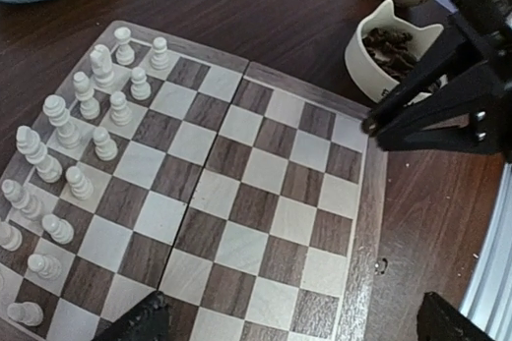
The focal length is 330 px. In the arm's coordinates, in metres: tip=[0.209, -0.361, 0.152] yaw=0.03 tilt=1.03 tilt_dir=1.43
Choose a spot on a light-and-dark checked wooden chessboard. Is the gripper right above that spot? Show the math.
Light-and-dark checked wooden chessboard: at (235, 203)
Spot straight below the gripper: (243, 322)
Error right in the image ≈ -0.011 m
Error up in the image ≈ 0.080 m
Image right, in the arm's axes = (cos(yaw), sin(yaw)) = (cos(0.03), sin(0.03)) = (1.000, 0.030)
Image up, in the arm's axes = (-sin(yaw), cos(yaw)) = (-0.030, 1.000)
Move = error right * image right + error up * image up = -0.011 * (1.000, 0.030) + 0.080 * (-0.030, 1.000) = (-0.013, 0.080) m
Goal = tip + move = (0.209, -0.361) + (-0.013, 0.080) = (0.196, -0.281) m
Length of the move = sqrt((-0.013)^2 + 0.080^2) = 0.081 m
Lined up (within 0.02 m)? 0.081 >= 0.02, so no
